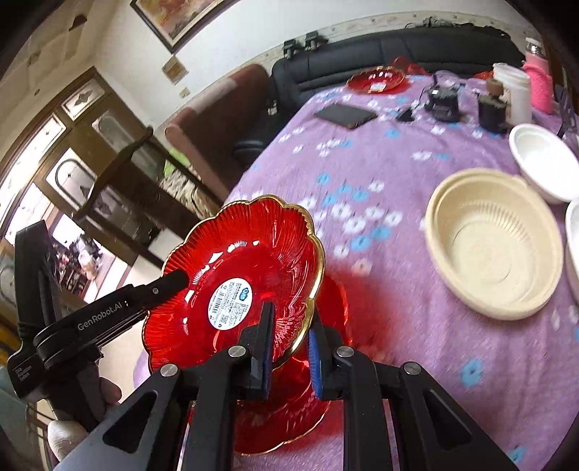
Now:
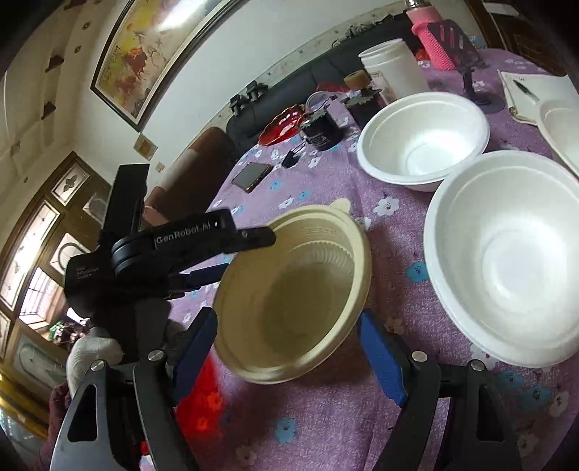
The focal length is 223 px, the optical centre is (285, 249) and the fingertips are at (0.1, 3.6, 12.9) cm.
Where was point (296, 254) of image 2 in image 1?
[469, 206]
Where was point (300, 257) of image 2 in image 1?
[471, 209]
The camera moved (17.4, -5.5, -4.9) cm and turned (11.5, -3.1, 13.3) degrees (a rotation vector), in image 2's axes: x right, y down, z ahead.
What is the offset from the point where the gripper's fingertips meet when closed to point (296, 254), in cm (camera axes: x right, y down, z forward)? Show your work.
Match in image 1: (469, 206)
Lens distortion: too large to triangulate
Depth ≈ 21.0 cm
Right of the camera = (x - centre x) * depth / focal length = (296 - 285) * 21.0 / 223 = 1.0 cm
Down from the camera = (y - centre y) * depth / focal length = (254 - 249) * 21.0 / 223 = 0.5 cm
From the fingertips = (right, down, depth) - fingertips = (1.0, 0.5, 21.0) - (0.1, 3.6, 12.9) = (0.9, -3.1, 8.1) cm
If I closed now, would that point be between the fingertips? no
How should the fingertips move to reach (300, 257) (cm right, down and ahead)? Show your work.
Match in image 1: (471, 209)
Lens distortion: too large to triangulate
Depth ≈ 20.7 cm
Right of the camera = (x - centre x) * depth / focal length = (300 - 285) * 20.7 / 223 = 1.4 cm
Down from the camera = (y - centre y) * depth / focal length = (257 - 249) * 20.7 / 223 = 0.7 cm
From the fingertips = (right, down, depth) - fingertips = (1.4, 0.7, 20.7) - (0.1, 3.6, 12.9) = (1.3, -2.9, 7.8) cm
If I closed now, would that point be between the fingertips? no
